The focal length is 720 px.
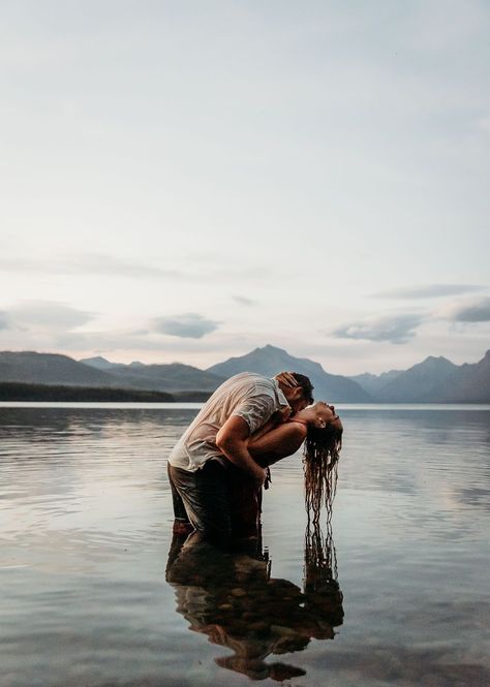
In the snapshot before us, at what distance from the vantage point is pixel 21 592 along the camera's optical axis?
256 inches

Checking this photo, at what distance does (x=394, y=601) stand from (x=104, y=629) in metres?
2.53

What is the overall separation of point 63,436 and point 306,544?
23042 mm

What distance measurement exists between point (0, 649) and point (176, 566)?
2.75m

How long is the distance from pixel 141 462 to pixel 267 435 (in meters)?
11.8

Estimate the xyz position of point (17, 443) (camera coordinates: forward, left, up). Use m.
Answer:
(25.05, 7.89, -3.47)

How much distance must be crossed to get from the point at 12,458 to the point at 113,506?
884 cm

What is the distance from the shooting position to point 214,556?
26.4 ft

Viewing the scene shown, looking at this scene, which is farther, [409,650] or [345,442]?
[345,442]

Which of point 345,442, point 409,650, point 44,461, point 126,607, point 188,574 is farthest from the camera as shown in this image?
point 345,442

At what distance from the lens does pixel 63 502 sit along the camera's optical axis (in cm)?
1214

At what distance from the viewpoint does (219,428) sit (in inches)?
334

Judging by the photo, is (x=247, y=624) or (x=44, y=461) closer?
(x=247, y=624)

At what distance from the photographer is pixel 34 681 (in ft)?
14.5

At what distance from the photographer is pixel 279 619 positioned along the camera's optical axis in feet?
18.8

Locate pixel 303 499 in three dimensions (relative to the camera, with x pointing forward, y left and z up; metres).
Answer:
(13.09, -1.06, -2.82)

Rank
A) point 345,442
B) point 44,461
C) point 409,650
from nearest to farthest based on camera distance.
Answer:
point 409,650 < point 44,461 < point 345,442

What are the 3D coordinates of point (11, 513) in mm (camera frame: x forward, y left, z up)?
(10844, 3492, -2555)

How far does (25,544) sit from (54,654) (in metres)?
3.99

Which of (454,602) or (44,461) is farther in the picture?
(44,461)

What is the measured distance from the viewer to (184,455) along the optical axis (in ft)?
28.3

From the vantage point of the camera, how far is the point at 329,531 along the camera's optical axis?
389 inches

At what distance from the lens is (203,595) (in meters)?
6.48
